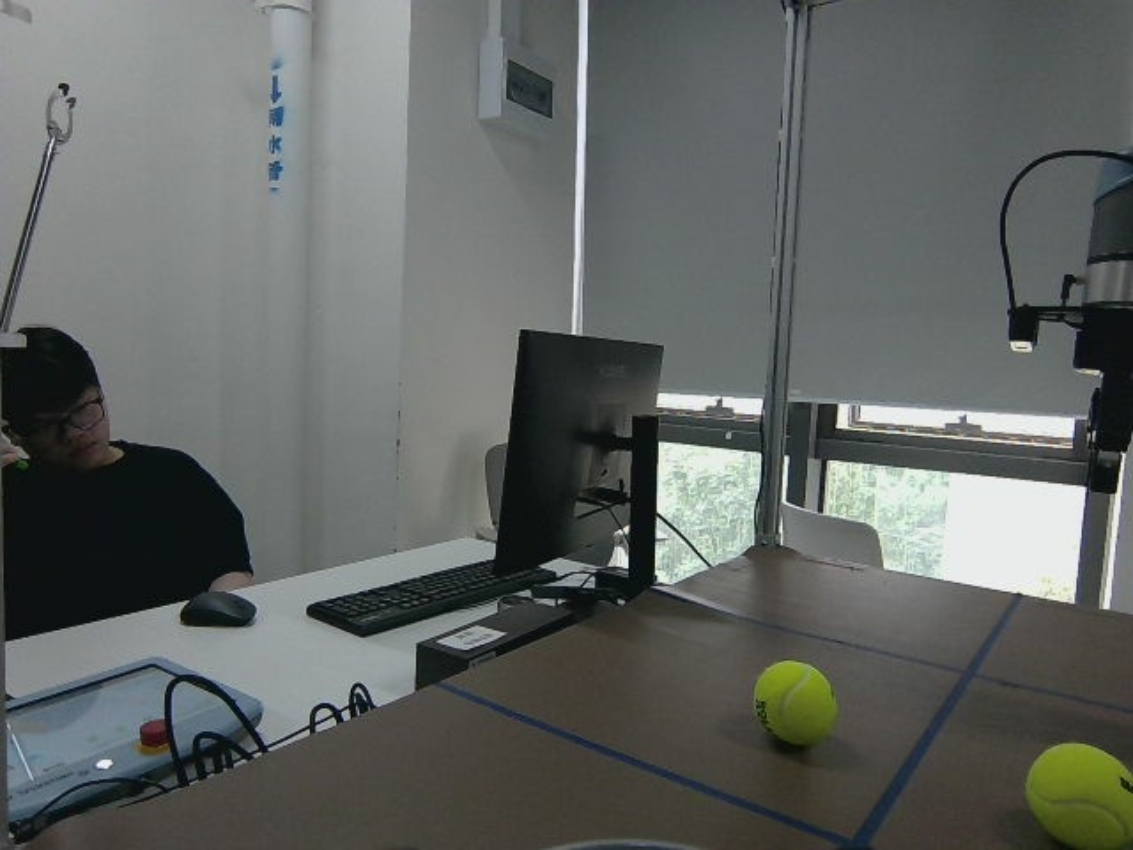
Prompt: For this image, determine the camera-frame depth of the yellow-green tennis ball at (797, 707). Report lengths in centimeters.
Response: ~68 centimeters

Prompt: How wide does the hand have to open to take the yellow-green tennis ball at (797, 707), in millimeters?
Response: ~66 millimeters

